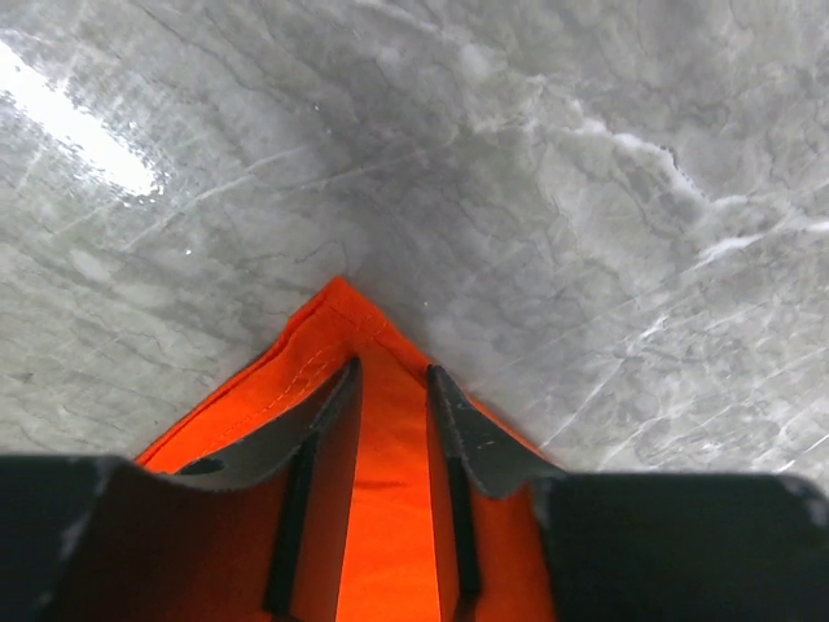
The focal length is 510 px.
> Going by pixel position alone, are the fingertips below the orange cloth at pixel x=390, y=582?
No.
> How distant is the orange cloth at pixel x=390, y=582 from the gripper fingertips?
11.7cm.
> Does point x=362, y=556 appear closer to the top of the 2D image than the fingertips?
No.
